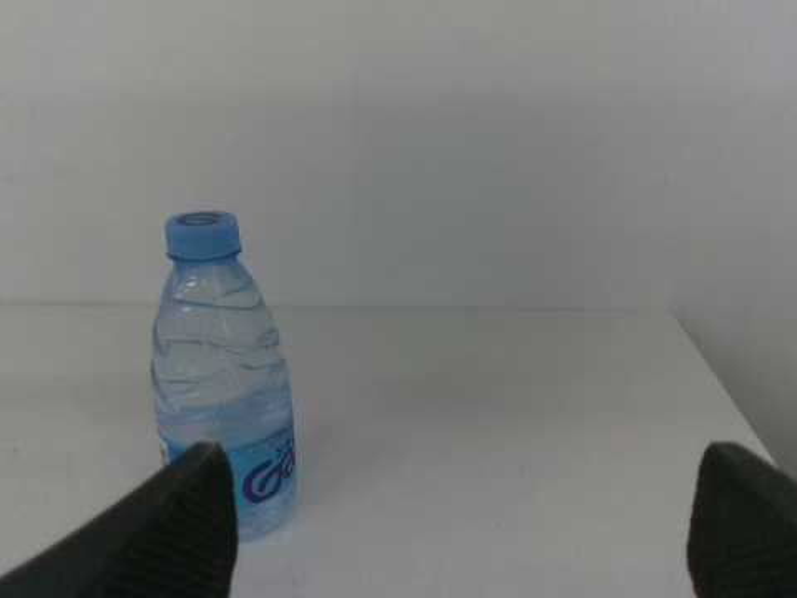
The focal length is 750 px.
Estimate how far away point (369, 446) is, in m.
0.462
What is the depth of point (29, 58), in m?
0.564
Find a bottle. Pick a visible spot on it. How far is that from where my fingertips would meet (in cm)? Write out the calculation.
Where the fingertips would meet: at (460, 505), depth ≈ 11.9 cm
Bottle: at (220, 367), depth ≈ 34.3 cm
Ahead = object depth - fingertip depth = 34.3 - 11.9 = 22.4 cm
Right of the fingertips ≈ -9.6 cm
Down from the fingertips ≈ -0.3 cm
Straight-line distance = √(ahead² + right² + down²) = √(22.4² + (-9.6)² + (-0.3)²) = 24.4 cm
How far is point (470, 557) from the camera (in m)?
0.372
